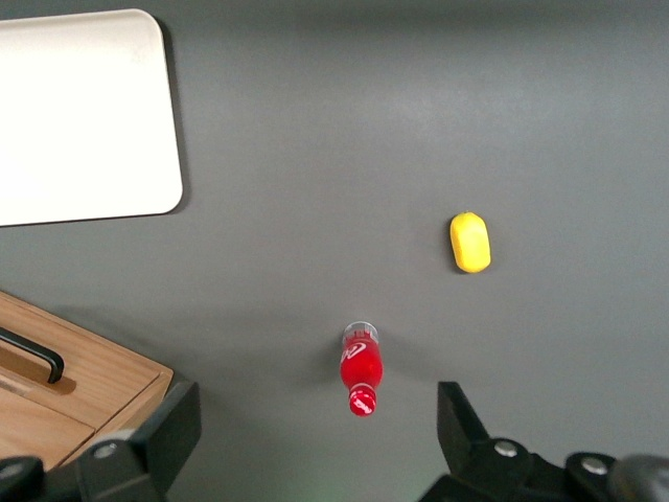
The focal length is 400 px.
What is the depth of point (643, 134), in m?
0.548
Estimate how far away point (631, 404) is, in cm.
61.0
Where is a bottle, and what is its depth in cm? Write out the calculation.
Location: (361, 366)
Endpoints: (340, 369), (382, 369)
Size in the image = 382 - 340 = 42 px
Physical size ≈ 5.1 cm
Distance = focal length * physical size / size in the image = 400 * 5.1 / 42 = 48.6 cm
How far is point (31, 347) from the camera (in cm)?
47.4
